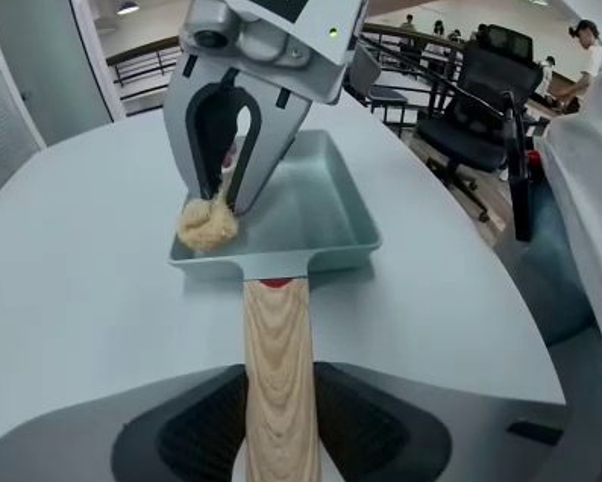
pan (x, y) - (322, 222)
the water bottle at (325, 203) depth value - Not in frame
measured depth of point (460, 359) - 5.5 inches
scrubber position in the image - (206, 225)
